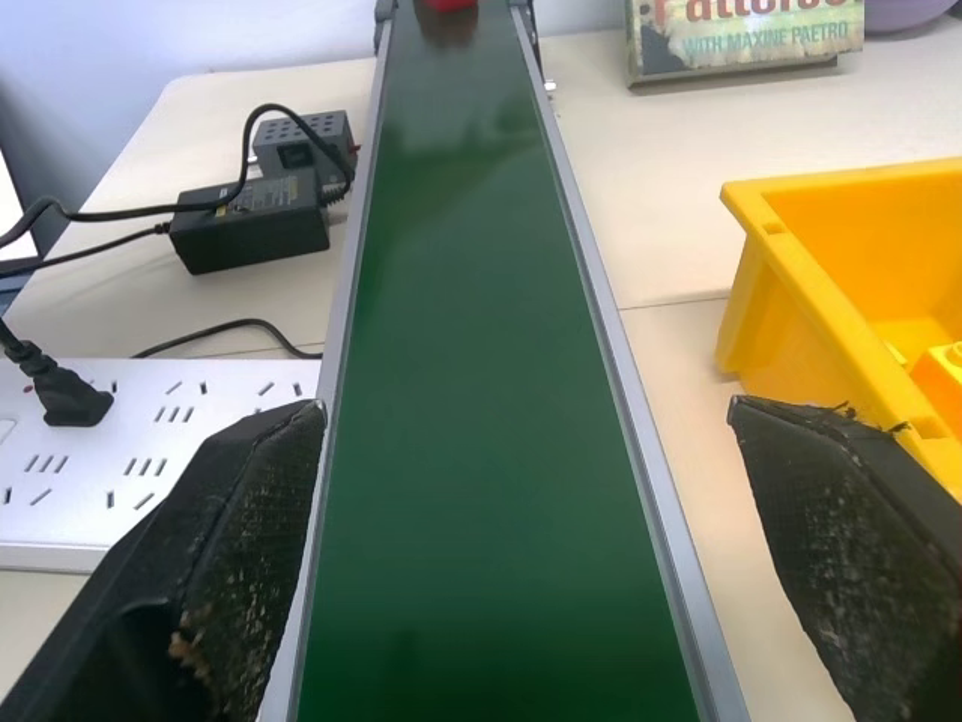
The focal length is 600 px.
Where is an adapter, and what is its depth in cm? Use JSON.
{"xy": [275, 221], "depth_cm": 34.2}
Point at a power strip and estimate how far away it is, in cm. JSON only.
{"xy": [78, 488], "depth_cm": 22.0}
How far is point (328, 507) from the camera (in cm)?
15.2
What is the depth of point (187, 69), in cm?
58.4
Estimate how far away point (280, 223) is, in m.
0.344
